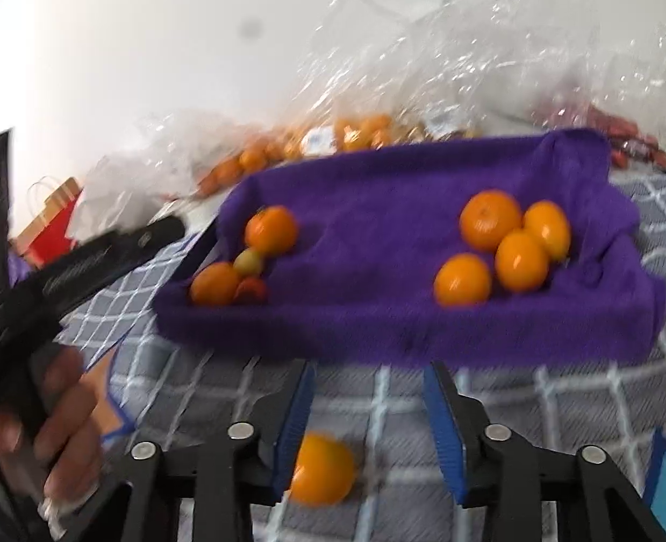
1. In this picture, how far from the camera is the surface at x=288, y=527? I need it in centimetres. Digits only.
11.8
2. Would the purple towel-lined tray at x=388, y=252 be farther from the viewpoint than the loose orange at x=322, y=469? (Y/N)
Y
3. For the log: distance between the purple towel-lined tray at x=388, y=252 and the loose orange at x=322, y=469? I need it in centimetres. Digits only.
15.8
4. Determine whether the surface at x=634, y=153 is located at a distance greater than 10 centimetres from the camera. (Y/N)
Y
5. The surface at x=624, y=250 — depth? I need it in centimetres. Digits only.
13.1
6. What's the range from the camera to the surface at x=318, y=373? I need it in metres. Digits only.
0.184
